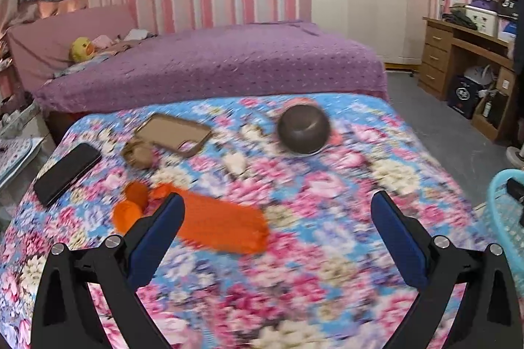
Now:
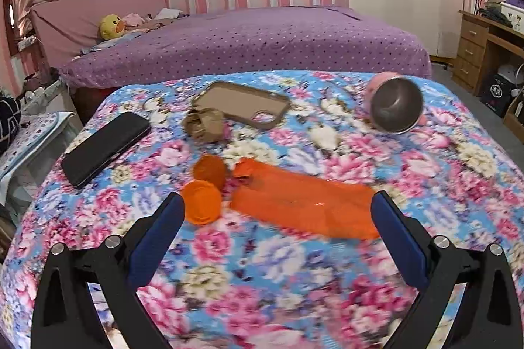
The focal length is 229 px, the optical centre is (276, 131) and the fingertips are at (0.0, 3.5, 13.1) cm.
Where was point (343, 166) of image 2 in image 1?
[244, 189]
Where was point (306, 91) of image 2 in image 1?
[229, 119]
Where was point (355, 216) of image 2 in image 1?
[242, 233]
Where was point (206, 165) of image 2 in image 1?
[131, 189]
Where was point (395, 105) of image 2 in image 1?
[300, 131]
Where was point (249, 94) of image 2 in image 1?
[180, 124]
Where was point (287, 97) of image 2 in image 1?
[210, 126]
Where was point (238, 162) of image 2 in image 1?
[157, 187]
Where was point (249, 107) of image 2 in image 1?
[177, 137]
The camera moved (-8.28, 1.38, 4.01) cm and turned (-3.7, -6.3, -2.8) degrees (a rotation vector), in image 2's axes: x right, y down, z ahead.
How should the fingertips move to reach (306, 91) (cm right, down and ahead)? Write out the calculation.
In image 1: (229, 119)
Lens distortion: small
Corrected for the turn = (229, 119) rotated by (3.7, 6.3, 2.8) degrees = (256, 103)
Disparity in x = 256 − 306 = -50 px
Pixels from centre = 256 − 276 = -20 px
Depth = (focal length × move right − pixels from centre × move ahead) / disparity = (229 × (-8.28) − (-20) × 4.01) / (-50) = (-1896.12 − (-80.2)) / (-50) = -1815.92 / (-50) = 36.3 cm
Right of the camera = (x − centre x) × depth / focal length = (306 − 276) × 36.3 / 229 = 4.8 cm
Down from the camera = (y − centre y) × depth / focal length = (91 − 131) × 36.3 / 229 = -6.3 cm
Offset = (right, down, depth) − fingertips = (4.8, -6.3, 36.3) − (0.0, 3.5, 13.1) = (4.8, -9.8, 23.2) cm
Would closing now pinch that exact spot? no
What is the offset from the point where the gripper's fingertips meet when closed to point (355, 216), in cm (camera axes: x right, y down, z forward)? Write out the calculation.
In image 1: (242, 233)
Lens distortion: too large to triangulate
Depth by eye ≈ 17.3 cm
Right of the camera ≈ 6.6 cm
Down from the camera ≈ 7.1 cm
Offset = (right, down, depth) − fingertips = (6.6, 7.1, 17.3) − (0.0, 3.5, 13.1) = (6.6, 3.6, 4.2) cm
Would closing now pinch that exact spot? no
